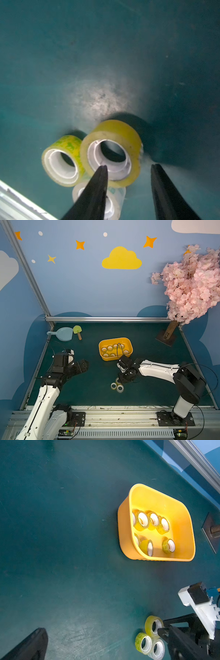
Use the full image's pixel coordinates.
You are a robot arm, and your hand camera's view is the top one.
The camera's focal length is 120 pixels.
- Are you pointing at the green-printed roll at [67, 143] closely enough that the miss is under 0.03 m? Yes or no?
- no
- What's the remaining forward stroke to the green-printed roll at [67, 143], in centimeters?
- Approximately 2.2 cm.
